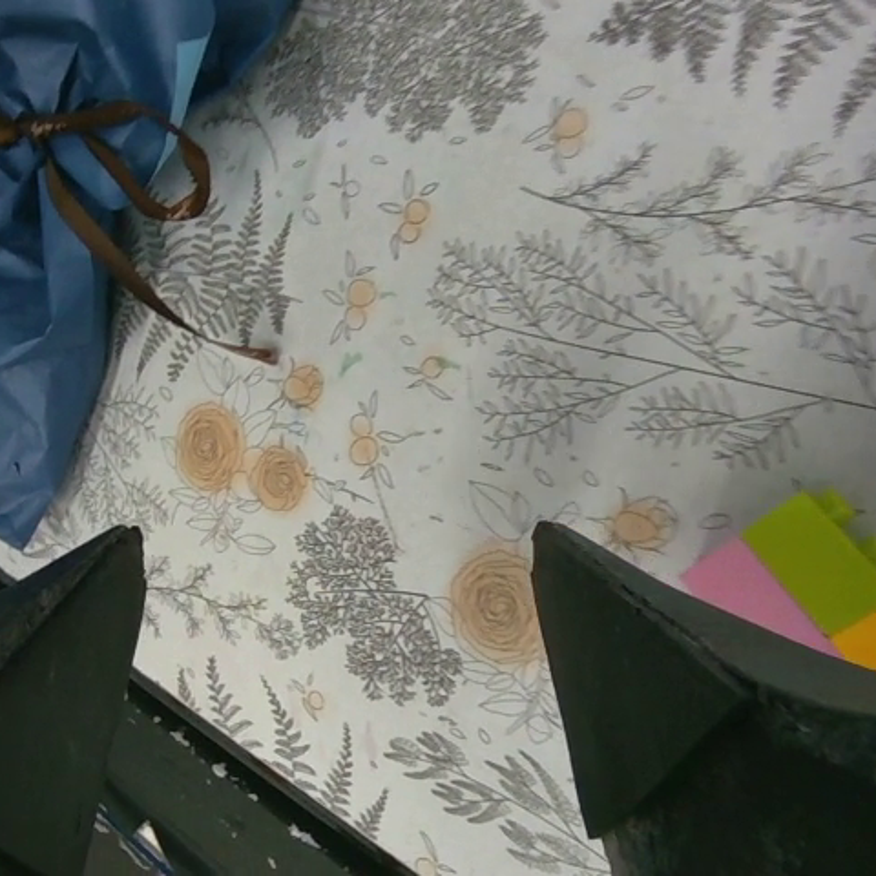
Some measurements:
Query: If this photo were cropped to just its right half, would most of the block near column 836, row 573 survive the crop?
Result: yes
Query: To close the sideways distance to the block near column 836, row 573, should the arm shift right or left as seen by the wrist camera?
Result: right
